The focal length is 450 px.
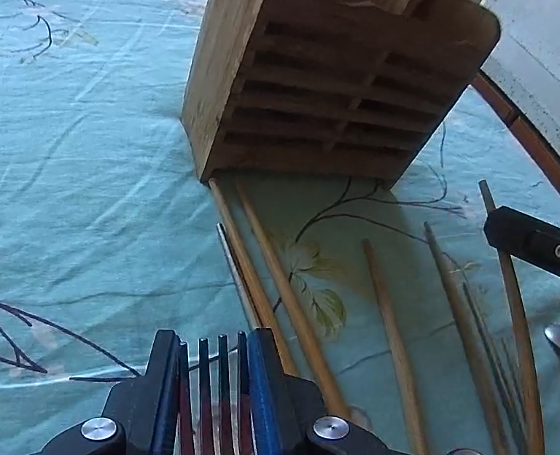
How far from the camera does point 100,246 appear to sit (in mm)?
187

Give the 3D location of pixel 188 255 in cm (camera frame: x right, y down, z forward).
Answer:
(-4.1, 1.3, 20.3)

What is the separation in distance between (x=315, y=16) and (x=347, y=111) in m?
0.064

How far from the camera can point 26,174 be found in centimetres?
19.3

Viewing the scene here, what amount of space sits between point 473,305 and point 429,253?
4.4cm

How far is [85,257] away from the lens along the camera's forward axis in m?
0.180

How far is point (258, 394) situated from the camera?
0.094m

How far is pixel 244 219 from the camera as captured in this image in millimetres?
231

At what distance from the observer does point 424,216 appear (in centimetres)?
30.1

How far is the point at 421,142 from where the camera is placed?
10.97 inches

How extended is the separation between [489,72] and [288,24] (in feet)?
1.592

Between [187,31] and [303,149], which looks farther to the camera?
[187,31]

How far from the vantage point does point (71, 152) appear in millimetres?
213

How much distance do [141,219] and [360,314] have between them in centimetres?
11.6

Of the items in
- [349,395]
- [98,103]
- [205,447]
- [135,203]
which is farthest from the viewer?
[98,103]

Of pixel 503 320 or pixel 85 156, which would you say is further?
pixel 503 320

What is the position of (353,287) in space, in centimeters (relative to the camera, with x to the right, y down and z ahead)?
(3.8, 3.1, 23.2)

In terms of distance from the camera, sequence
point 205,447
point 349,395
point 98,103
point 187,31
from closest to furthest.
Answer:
point 205,447 < point 349,395 < point 98,103 < point 187,31

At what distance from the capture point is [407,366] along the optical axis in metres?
0.210

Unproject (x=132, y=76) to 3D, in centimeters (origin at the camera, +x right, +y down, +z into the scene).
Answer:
(-9.4, -10.0, 27.4)

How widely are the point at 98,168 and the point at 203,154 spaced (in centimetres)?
5.5

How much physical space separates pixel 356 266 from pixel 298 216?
4.2 cm

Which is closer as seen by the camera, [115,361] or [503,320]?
[115,361]
